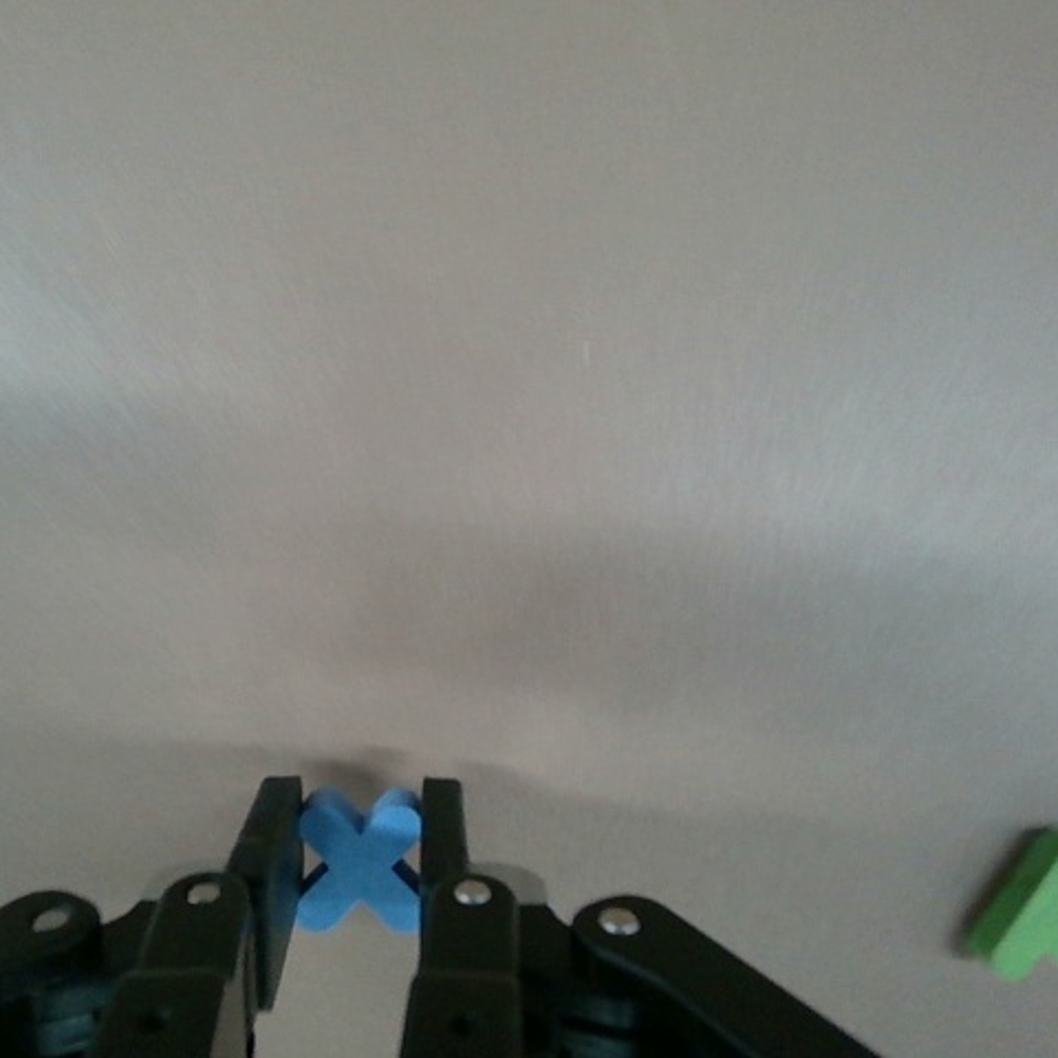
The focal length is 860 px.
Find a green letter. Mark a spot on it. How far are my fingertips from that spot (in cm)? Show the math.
Where the fingertips would meet: at (358, 861), depth ≈ 16.4 cm
Green letter: at (1045, 902), depth ≈ 17.0 cm
Forward = object depth − fingertip depth = 17.0 − 16.4 = 0.6 cm
Right of the fingertips ≈ 13.7 cm
Down from the fingertips ≈ 1.1 cm
Total distance = √(forward² + right² + down²) = √(0.6² + 13.7² + 1.1²) = 13.8 cm
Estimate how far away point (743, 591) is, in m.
0.172
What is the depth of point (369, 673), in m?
0.172
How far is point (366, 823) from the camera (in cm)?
15.0
